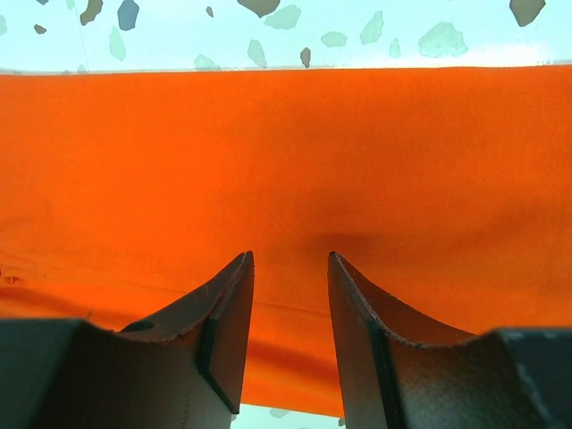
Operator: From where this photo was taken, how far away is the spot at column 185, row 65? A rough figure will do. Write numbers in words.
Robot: Eighteen centimetres
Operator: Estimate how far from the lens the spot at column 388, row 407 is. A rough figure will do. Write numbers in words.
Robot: Six centimetres
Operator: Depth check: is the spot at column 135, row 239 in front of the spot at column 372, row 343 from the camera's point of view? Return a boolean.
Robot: False
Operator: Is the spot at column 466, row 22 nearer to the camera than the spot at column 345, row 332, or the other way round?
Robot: The spot at column 345, row 332
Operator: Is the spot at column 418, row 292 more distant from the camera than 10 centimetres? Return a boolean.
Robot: True
